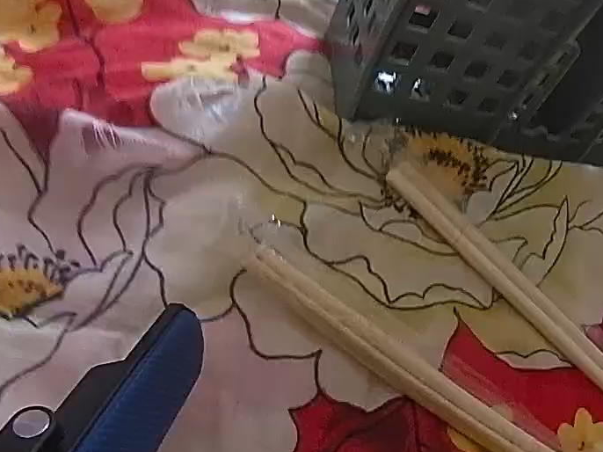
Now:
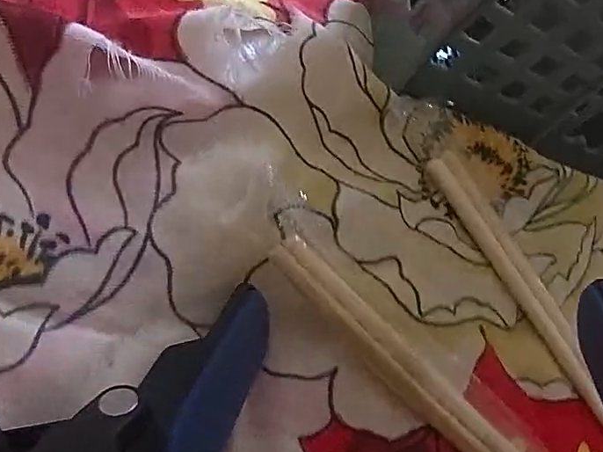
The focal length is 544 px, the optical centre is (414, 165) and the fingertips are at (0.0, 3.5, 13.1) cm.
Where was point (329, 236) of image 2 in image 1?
[299, 244]
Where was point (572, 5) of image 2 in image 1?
[476, 10]
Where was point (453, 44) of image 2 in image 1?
[388, 69]
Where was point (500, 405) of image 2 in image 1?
[480, 377]
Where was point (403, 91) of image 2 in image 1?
[354, 118]
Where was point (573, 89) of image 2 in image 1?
[512, 84]
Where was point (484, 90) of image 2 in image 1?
[431, 102]
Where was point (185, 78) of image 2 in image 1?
[159, 140]
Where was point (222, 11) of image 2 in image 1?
[185, 83]
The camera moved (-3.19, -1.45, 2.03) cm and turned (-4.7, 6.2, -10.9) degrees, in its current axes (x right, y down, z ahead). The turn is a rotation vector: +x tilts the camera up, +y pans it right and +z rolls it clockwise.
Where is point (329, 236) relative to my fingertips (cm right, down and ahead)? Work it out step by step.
In image 1: (299, 244)
Lens distortion: small
Without the rotation = (299, 244) rotated by (4.7, -6.2, 10.9) degrees = (228, 171)
Shift in x = 228 - 329 = -101 px
Pixels from centre = 228 - 414 = -186 px
Depth = (focal length · move right - pixels from centre · move ahead) / shift = (544 · (-3.19) - (-186) · 2.03) / (-101) = (-1735.36 - (-377.58)) / (-101) = -1357.78 / (-101) = 13.4 cm
Right of the camera = (x - centre x) · depth / focal length = (329 - 414) · 13.4 / 544 = -2.1 cm
Down from the camera = (y - centre y) · depth / focal length = (236 - 165) · 13.4 / 544 = 1.7 cm
From the fingertips = (right, down, depth) - fingertips = (-2.1, 1.7, 13.4) - (0.0, 3.5, 13.1) = (-2.1, -1.8, 0.3) cm
Would the fingertips close on that exact spot? maybe
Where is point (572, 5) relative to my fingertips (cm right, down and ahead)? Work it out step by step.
In image 1: (476, 10)
Lens distortion: significant, but it mostly cancels in the depth
Without the rotation = (476, 10) rotated by (4.7, -6.2, 10.9) degrees = (451, -28)
Shift in x = 451 - 572 = -121 px
Pixels from centre = 451 - 414 = 37 px
Depth = (focal length · move right - pixels from centre · move ahead) / shift = (544 · (-3.19) - 37 · 2.03) / (-121) = (-1735.36 - 75.11) / (-121) = -1810.47 / (-121) = 15.0 cm
Right of the camera ≈ 4.6 cm
Down from the camera ≈ -4.7 cm
From the fingertips = (right, down, depth) - fingertips = (4.6, -4.7, 15.0) - (0.0, 3.5, 13.1) = (4.6, -8.2, 1.9) cm
Would the fingertips close on that exact spot? no
